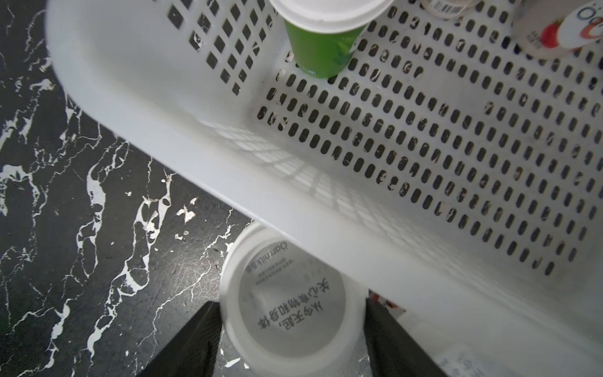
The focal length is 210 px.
The three-part move needed to put the fingertips on the white slotted basket at (424, 166) is 9.9cm to the right, 3.2cm up and 8.9cm forward.
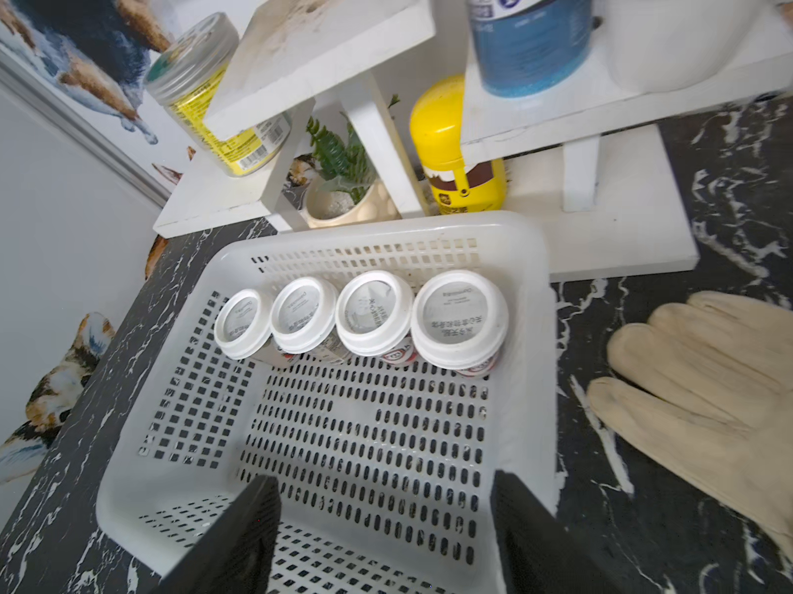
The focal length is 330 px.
The three-part move needed to put the fingertips on the yellow bottle at (467, 186) is 7.4cm to the right, 3.8cm up and 26.2cm forward.
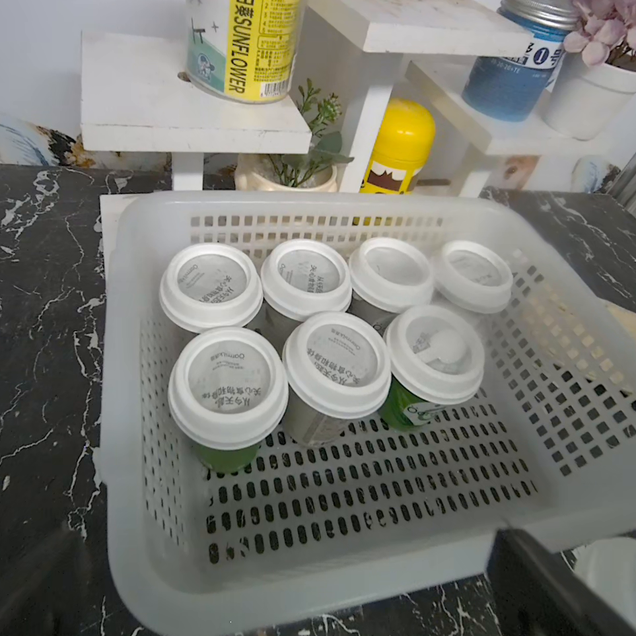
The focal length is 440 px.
The three-part move needed to put the fingertips on the yellow bottle at (405, 139) is 10.8cm to the right, 2.7cm up and 37.9cm forward.
